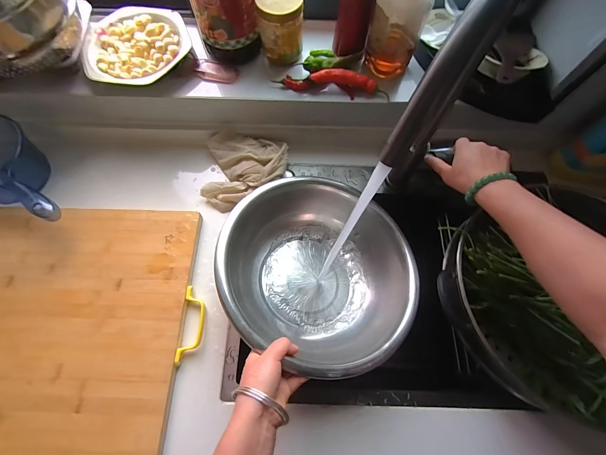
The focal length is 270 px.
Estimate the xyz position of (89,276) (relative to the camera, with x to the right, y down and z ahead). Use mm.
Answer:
(-376, 86, 479)

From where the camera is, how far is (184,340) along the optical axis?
0.466 meters

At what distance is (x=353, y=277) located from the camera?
56.3 centimetres

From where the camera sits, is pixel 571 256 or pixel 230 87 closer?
pixel 571 256

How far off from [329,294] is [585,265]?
1.194 ft

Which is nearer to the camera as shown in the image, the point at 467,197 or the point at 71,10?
the point at 467,197

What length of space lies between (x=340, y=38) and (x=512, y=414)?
731 mm

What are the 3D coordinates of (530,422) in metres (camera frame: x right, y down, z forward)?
(0.363, 0.310, 0.435)

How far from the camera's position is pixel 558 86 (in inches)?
19.08

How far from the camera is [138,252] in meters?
0.504

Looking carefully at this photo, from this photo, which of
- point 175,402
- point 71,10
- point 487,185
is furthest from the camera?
point 71,10

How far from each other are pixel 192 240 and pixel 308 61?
399 mm

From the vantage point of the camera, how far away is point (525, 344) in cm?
45.2

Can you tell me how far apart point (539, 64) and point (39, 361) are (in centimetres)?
98.6

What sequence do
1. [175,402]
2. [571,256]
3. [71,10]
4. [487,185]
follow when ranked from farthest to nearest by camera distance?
[71,10] > [175,402] > [487,185] > [571,256]

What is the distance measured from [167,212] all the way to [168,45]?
32.5 cm

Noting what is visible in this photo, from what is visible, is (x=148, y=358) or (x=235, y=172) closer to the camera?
(x=148, y=358)

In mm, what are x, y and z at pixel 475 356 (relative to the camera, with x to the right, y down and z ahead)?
(286, 214, 454)

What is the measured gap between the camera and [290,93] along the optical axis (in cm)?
53.2

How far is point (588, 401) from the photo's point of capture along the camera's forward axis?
436mm

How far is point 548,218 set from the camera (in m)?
0.326

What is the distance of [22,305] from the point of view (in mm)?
462

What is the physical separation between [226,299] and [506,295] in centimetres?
44.5
